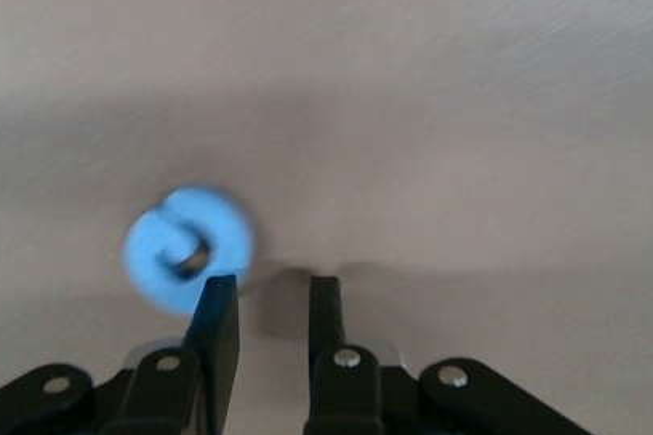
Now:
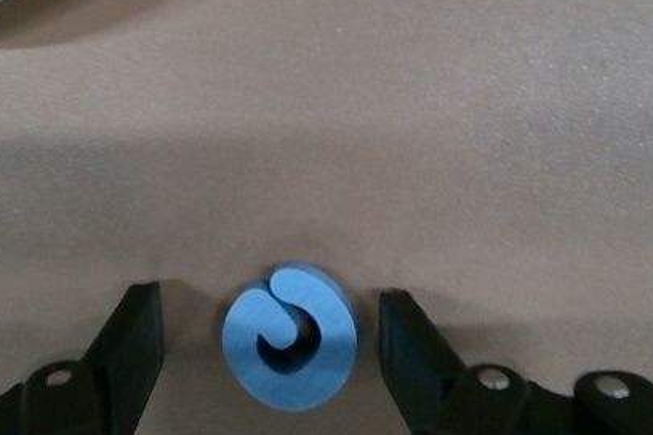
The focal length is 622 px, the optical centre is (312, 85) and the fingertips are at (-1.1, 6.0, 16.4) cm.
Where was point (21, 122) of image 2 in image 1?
out of view
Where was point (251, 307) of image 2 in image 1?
[150, 227]
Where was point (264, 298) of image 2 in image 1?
[159, 218]
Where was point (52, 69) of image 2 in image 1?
out of view
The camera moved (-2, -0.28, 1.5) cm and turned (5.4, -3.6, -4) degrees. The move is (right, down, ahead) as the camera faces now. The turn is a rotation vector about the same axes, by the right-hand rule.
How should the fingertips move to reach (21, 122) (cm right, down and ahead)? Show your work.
Match in image 1: out of view, so can't triangulate
Depth by eye ≈ 16.5 cm
Right of the camera = (x - centre x) × depth / focal length = (21 - 312) × 16.5 / 622 = -7.7 cm
Down from the camera = (y - centre y) × depth / focal length = (122 - 85) × 16.5 / 622 = 1.0 cm
Offset = (right, down, depth) - fingertips = (-7.7, 1.0, 16.5) - (-1.1, 6.0, 16.4) = (-6.6, -5.0, 0.1) cm
Between the fingers? no
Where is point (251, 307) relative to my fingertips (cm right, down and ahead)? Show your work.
Match in image 1: (150, 227)
Lens distortion: small
Without the rotation = (150, 227) rotated by (-5.4, 3.6, 4) degrees = (176, 277)
Shift in x = 176 - 251 = -75 px
Pixels from centre = 176 - 312 = -136 px
Depth = (focal length × move right - pixels from centre × move ahead) / shift = (622 × (-2) - (-136) × 1.5) / (-75) = (-1244 - (-204)) / (-75) = -1040 / (-75) = 13.9 cm
Right of the camera = (x - centre x) × depth / focal length = (251 - 312) × 13.9 / 622 = -1.4 cm
Down from the camera = (y - centre y) × depth / focal length = (307 - 85) × 13.9 / 622 = 5.0 cm
Offset = (right, down, depth) - fingertips = (-1.4, 5.0, 13.9) - (-1.1, 6.0, 16.4) = (-0.3, -1.0, -2.5) cm
Between the fingers? maybe
